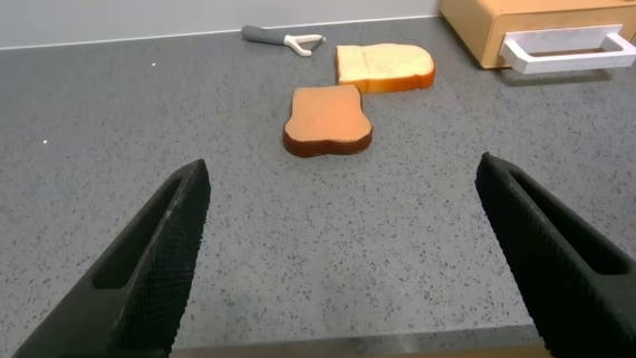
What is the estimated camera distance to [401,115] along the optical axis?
442 mm

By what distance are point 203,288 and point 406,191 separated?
0.671 ft

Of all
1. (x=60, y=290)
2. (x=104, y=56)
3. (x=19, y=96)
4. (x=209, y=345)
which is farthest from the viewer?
(x=104, y=56)

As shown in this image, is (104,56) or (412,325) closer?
(412,325)

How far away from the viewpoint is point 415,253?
11.86 inches

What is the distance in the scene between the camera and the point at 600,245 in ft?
0.251

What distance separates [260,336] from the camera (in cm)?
25.8

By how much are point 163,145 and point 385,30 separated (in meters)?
0.416

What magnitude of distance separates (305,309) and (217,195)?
5.95 inches

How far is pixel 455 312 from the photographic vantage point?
0.864 feet

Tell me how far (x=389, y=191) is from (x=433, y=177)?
0.049m

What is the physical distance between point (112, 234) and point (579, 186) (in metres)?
0.445

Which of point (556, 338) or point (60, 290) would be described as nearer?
point (556, 338)

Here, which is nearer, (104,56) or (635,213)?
(635,213)

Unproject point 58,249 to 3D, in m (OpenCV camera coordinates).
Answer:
(-0.236, 0.064, 0.321)

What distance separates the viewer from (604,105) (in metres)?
0.436

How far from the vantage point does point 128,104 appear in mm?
492

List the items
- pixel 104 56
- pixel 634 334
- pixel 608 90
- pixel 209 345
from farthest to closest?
pixel 104 56 → pixel 608 90 → pixel 209 345 → pixel 634 334

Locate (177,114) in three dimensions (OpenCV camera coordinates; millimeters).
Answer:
(-183, -84, 468)

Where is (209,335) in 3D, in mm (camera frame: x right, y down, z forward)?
(-79, 114, 259)

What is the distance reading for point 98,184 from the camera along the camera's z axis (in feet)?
1.245

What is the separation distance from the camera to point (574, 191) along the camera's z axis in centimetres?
34.2

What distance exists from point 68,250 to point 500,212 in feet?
1.168
